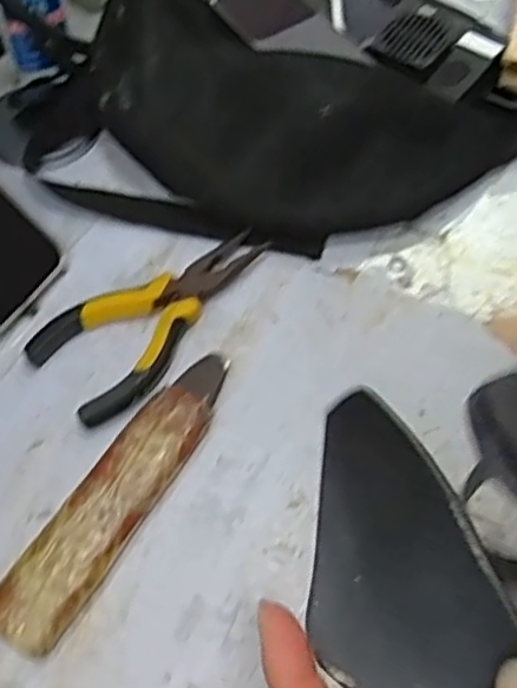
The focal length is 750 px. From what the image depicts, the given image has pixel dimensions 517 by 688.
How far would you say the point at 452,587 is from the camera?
234mm

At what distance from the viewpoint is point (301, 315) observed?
458mm

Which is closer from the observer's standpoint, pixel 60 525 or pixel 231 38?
pixel 60 525

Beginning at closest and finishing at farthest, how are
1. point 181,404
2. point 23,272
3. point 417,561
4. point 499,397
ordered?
point 417,561
point 499,397
point 181,404
point 23,272

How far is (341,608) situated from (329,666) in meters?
0.019

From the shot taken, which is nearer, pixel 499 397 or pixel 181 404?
pixel 499 397

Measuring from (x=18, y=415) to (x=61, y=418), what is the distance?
2.6 centimetres

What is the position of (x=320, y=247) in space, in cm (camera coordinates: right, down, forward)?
(3.6, -5.6, 48.4)

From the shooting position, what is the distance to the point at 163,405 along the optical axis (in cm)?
40.1

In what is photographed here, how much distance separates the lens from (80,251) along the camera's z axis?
480 mm

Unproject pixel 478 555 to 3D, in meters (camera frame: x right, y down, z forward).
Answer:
(0.065, 0.064, 0.226)

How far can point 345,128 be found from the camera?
487 mm

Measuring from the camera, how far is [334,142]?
48.7 cm

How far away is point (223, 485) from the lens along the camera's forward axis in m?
0.396

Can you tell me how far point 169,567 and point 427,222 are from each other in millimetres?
270

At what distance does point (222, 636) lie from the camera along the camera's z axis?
1.152ft

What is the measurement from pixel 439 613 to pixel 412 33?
0.396 m

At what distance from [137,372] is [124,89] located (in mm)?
191

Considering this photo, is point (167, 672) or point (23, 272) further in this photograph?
point (23, 272)

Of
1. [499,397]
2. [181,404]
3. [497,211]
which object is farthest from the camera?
[497,211]

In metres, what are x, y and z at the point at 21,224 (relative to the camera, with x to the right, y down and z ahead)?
(-0.144, -0.071, 0.457)

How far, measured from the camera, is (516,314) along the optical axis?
0.464 m

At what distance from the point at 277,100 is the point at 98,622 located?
1.061 feet
